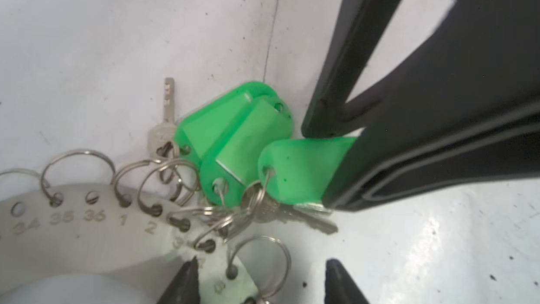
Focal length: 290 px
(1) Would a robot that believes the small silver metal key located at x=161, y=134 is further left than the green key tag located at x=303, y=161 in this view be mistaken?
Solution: no
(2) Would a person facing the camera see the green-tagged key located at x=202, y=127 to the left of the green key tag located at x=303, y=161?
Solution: no
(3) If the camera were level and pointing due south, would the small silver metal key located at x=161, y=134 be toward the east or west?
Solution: east
